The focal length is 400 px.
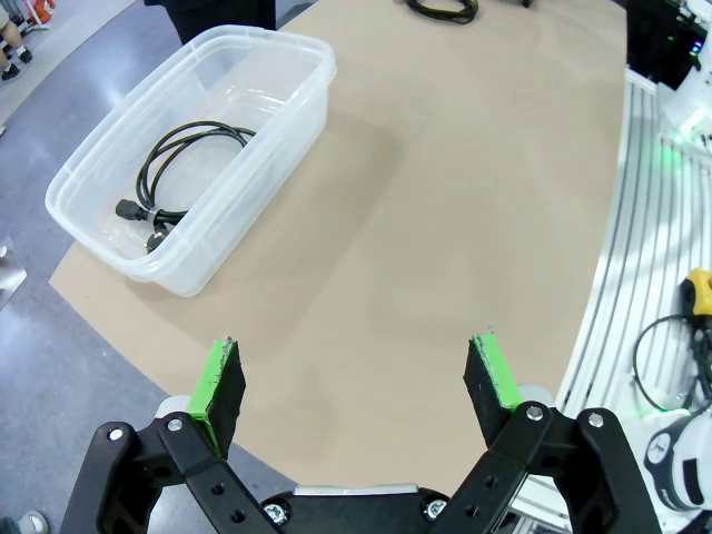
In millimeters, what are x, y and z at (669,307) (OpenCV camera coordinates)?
(533, 58, 536)

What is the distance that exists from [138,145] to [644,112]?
102.5 centimetres

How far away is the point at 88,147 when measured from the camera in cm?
37.7

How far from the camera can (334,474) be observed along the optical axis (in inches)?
13.26

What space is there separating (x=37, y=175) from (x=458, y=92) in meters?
2.309

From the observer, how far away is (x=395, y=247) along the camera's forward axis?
1.415ft

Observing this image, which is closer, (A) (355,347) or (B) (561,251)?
(A) (355,347)

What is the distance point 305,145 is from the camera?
0.468 m

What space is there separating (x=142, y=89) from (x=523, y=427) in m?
0.512

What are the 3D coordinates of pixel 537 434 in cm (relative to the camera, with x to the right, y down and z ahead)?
(4.6, 4.0, 8.8)

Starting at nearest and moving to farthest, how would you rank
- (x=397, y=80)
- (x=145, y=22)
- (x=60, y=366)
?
(x=397, y=80), (x=60, y=366), (x=145, y=22)

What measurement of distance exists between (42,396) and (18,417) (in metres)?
0.192

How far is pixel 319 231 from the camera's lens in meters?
0.442

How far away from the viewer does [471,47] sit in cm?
58.5

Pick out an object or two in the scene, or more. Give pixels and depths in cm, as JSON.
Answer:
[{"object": "bin", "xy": [268, 167], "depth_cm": 39.9}]

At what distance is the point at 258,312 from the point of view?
404 millimetres

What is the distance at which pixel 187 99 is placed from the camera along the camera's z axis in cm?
48.1

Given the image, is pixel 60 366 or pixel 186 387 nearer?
pixel 186 387
